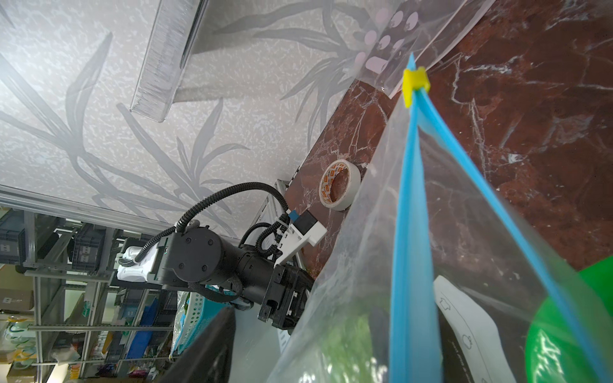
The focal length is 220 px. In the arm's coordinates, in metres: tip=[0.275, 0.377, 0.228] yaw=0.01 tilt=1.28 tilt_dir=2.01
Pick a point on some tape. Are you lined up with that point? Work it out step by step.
Tape: pixel (339, 165)
Where the gripper would land if lowered vertically: (491, 334)
Offset right in the picture ≈ -0.138 m
Offset up in the picture ≈ 0.276 m
Picture right, in the arm's axes = (cos(yaw), sin(yaw)) = (cos(0.01), sin(0.01)) = (1.000, 0.010)
Picture up, in the arm's axes = (-sin(yaw), cos(yaw)) = (-0.010, 1.000)
Move = offset right × picture right + offset up × picture up = -0.138 × (1.000, 0.010) + 0.276 × (-0.010, 1.000) = (-0.141, 0.275) m
New position = tip + move = (0.275, 0.377) + (-0.141, 0.275) = (0.134, 0.652) m
Distance to move = √((-0.141)² + 0.275²) = 0.309 m
Lined up (within 0.02 m)? 0.309 ≥ 0.02, so no
